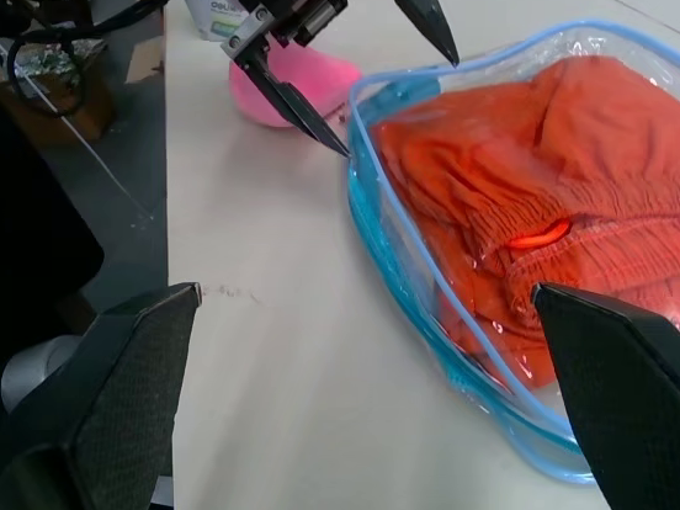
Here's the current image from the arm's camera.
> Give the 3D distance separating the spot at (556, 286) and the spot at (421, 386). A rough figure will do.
About 5 inches apart.
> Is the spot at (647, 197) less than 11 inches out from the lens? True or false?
True.
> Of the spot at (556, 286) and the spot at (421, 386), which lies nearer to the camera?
The spot at (556, 286) is closer to the camera.
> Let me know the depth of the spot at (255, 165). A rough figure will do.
Looks like 14 inches.
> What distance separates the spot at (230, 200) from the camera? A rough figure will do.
Roughly 13 inches.
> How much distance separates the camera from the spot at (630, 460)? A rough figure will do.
3 inches.
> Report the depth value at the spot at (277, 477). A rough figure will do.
I'd estimate 8 inches.
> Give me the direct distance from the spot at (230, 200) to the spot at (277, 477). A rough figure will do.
Just about 7 inches.
